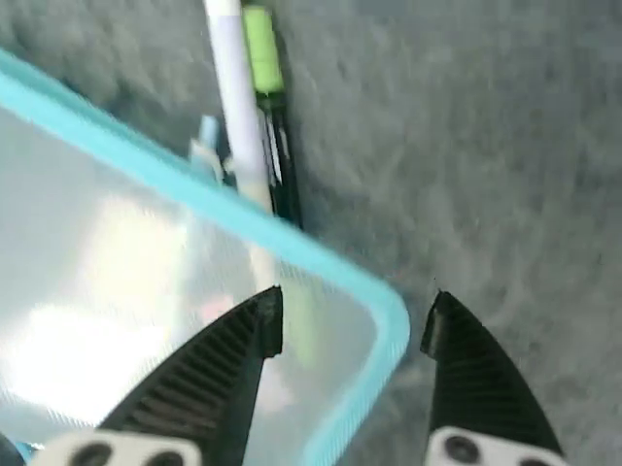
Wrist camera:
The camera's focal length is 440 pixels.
How much more distant from the viewpoint is the point at x=248, y=274 than the point at x=444, y=356, in centimetres? Roughly is fine.
=> 9 cm.
How much more distant from the viewpoint is the point at x=584, y=383 than the point at x=262, y=47, in centimetres? Roughly is fine.
=> 5 cm.
How far from the camera would you say the point at x=584, y=273 is, in centimetres? Roughly is fine.
=> 20 cm.
